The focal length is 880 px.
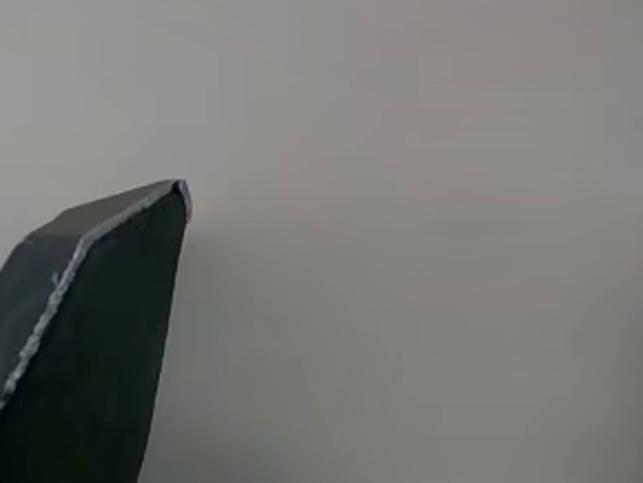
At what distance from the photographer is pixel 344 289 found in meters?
0.101

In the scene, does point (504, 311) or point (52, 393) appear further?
point (504, 311)

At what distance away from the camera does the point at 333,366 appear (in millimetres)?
96

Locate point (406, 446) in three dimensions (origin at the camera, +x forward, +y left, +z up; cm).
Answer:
(9.1, -0.9, -2.1)

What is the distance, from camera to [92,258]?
3.07 inches

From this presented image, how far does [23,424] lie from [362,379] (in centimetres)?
3.9

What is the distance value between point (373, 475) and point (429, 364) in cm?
1.4

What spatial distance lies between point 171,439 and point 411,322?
28 millimetres

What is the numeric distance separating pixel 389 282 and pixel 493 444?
0.022 metres

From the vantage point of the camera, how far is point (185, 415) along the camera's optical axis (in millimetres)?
93

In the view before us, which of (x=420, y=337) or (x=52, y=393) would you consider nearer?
(x=52, y=393)

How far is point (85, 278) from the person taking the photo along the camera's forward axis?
7.6 cm

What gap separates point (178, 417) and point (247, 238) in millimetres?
23

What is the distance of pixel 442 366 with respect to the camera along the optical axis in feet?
0.315

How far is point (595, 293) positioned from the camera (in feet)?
0.330

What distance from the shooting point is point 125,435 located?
85 mm

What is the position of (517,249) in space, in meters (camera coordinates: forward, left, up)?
(0.104, -0.024, -0.001)

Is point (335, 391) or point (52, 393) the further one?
point (335, 391)

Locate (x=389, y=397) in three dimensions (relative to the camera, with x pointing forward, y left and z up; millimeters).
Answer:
(94, -7, -16)

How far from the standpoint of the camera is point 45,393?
0.225ft
